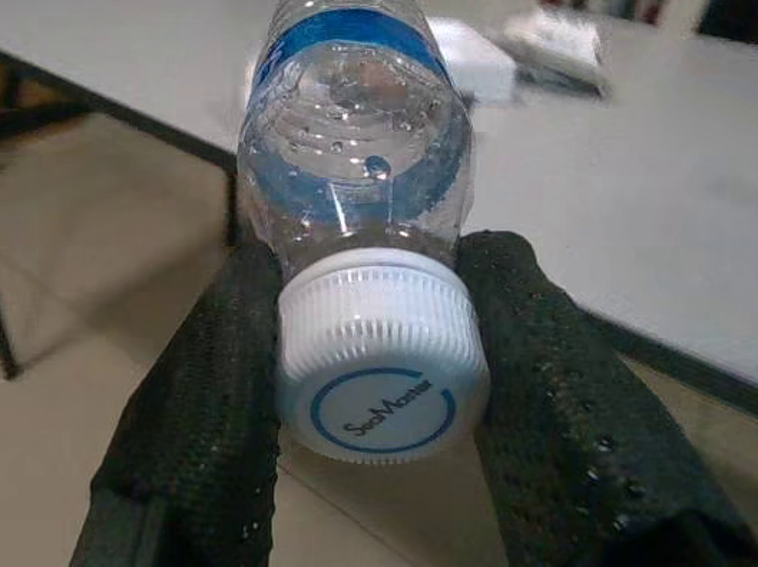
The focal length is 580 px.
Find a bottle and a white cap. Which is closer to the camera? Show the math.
Bottle: at (357, 136), depth ≈ 10.0 cm
White cap: at (381, 362), depth ≈ 6.9 cm
Depths: 6.9 < 10.0
Answer: white cap
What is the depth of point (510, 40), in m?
0.49
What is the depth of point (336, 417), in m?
0.08
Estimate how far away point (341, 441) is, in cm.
8.0
